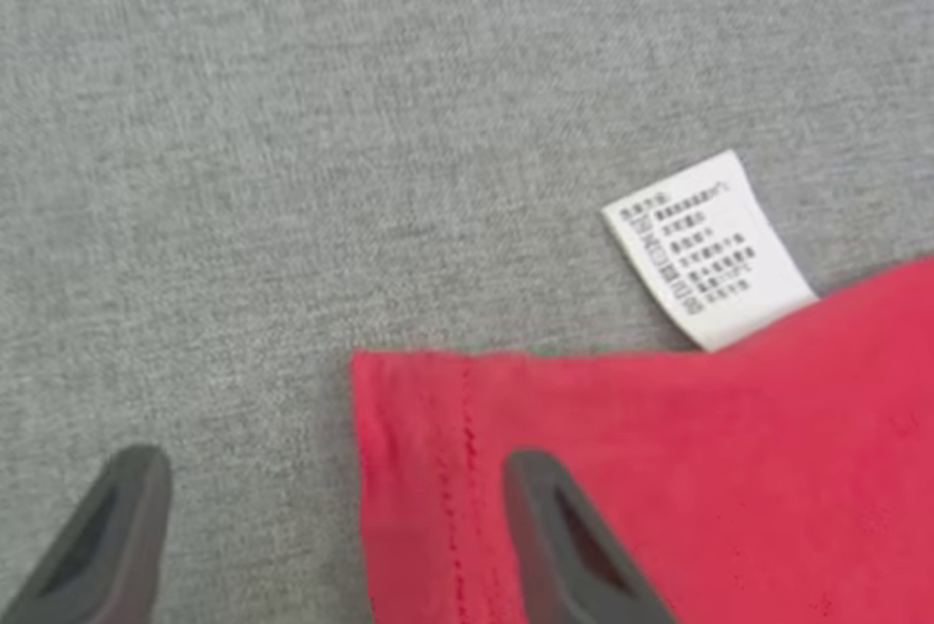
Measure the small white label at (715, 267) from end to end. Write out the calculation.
Actual size ≈ 2.8 cm
Edges: (667, 179), (750, 330)
Size in the image = √((750 − 667)² + (330 − 179)²) = 172 px
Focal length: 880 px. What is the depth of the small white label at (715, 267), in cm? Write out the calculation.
Distance = focal length × actual size ÷ size in the image = 880 × 2.8 ÷ 172 = 14.3 cm
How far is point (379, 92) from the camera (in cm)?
14.1
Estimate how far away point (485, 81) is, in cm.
14.3
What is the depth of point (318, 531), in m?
0.128
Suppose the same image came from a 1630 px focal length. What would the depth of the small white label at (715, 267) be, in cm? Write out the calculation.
Distance = focal length × actual size ÷ size in the image = 1630 × 2.8 ÷ 172 = 26.5 cm
